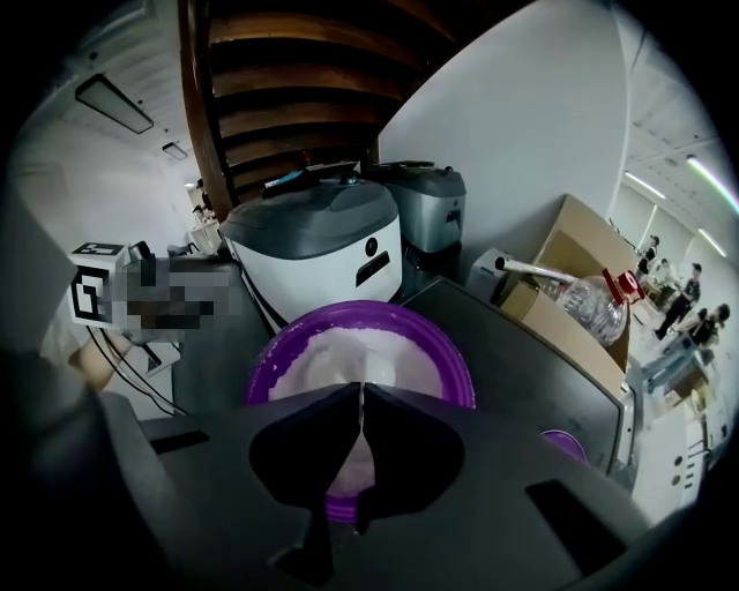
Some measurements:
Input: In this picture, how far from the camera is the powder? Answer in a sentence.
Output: The distance between the lens and the powder is 15.5 centimeters.
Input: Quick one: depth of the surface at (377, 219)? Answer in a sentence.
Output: From the viewpoint of this photo, the surface at (377, 219) is 44.4 centimeters away.
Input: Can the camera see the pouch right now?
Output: Nope.
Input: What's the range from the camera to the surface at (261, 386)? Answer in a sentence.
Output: The camera is separated from the surface at (261, 386) by 12.8 centimeters.
